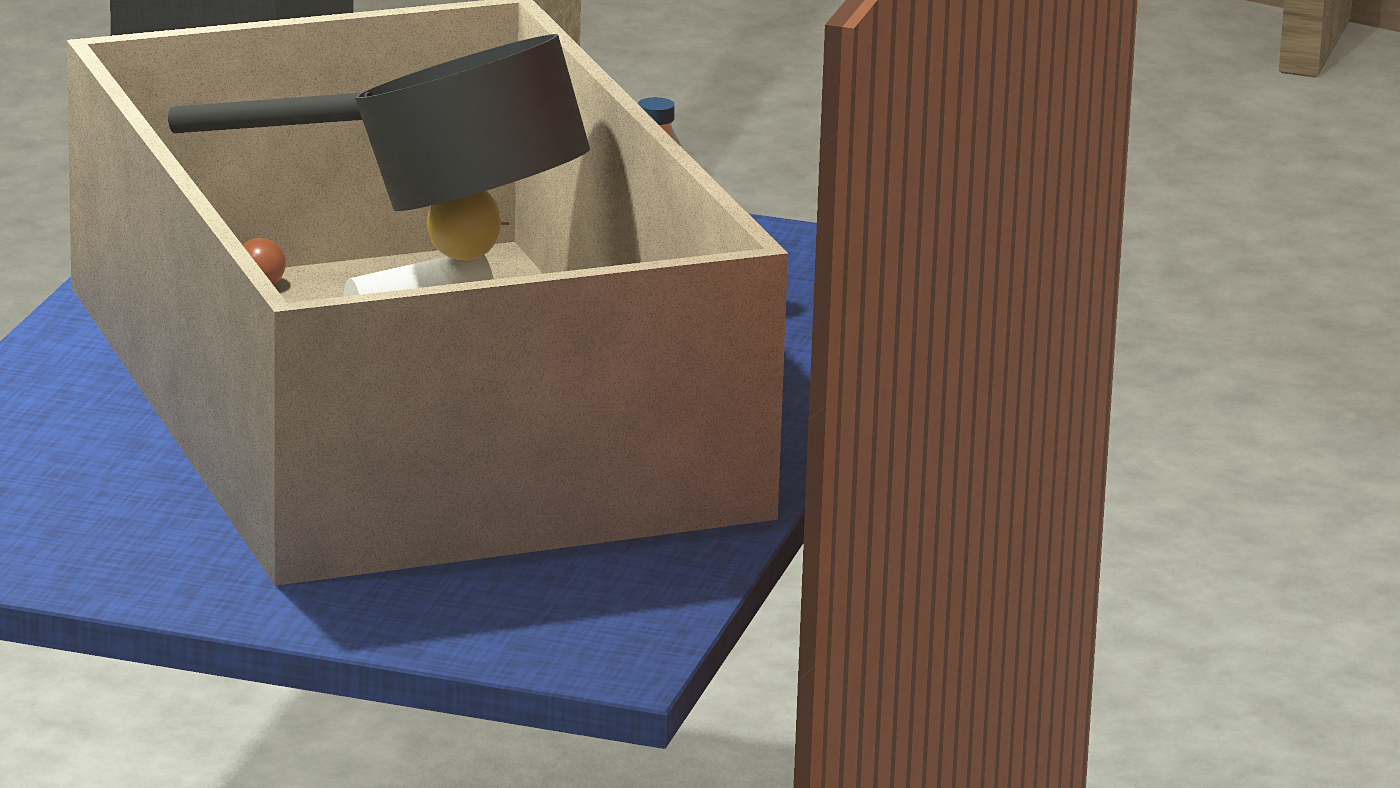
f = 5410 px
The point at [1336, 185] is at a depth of 6.8 meters.
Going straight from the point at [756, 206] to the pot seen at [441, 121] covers 2.4 meters.
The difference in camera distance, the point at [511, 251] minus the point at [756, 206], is -2.0 meters.
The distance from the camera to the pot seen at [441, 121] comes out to 4.2 meters.
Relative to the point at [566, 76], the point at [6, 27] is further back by 2.9 meters.
